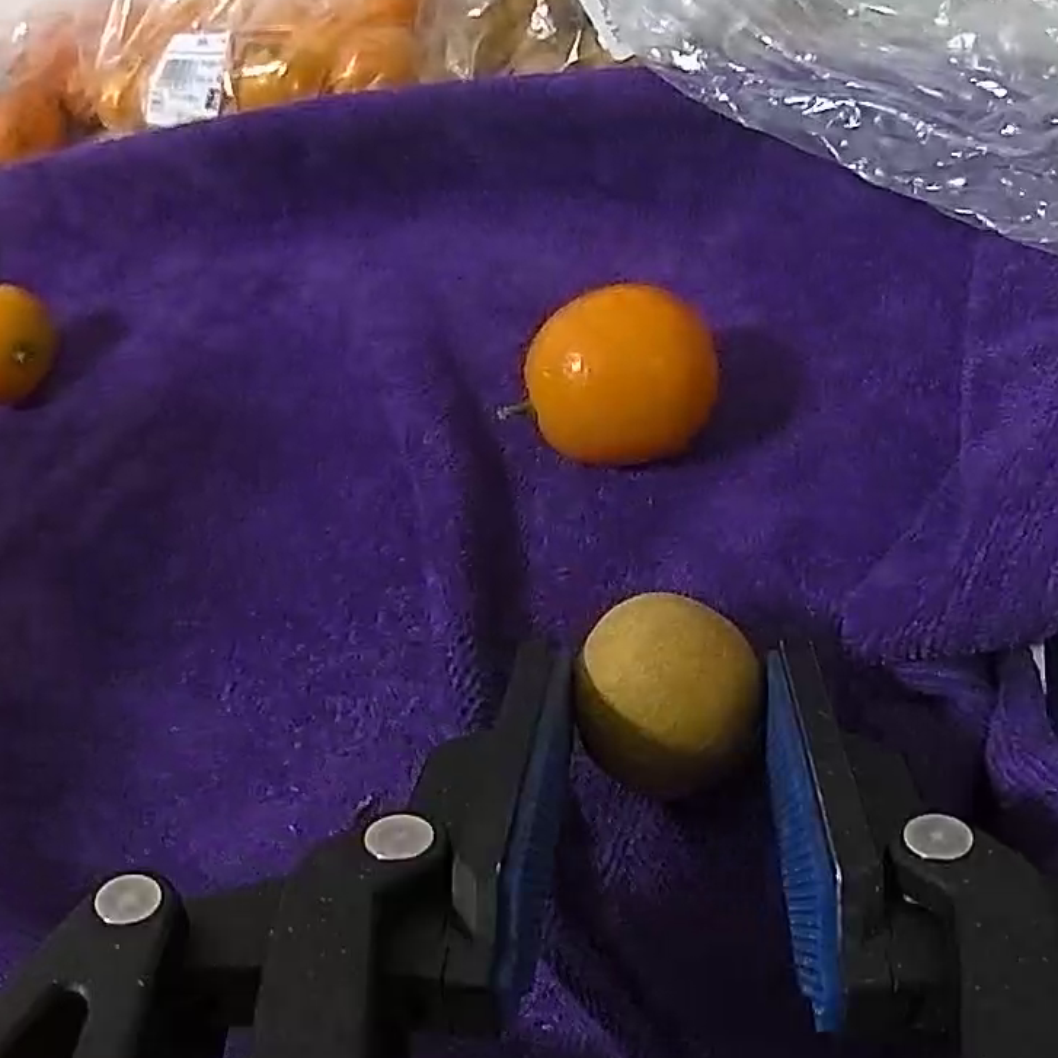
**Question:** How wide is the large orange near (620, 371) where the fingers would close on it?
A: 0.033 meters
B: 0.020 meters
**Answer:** A

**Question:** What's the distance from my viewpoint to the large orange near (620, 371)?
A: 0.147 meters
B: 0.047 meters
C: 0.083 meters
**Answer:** A

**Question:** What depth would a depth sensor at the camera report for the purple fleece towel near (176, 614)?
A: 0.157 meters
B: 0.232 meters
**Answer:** A

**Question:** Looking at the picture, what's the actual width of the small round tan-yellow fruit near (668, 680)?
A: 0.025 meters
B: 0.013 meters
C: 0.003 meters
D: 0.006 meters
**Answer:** A

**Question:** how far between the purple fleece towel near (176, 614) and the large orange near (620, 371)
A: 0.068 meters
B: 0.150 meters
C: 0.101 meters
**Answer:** C

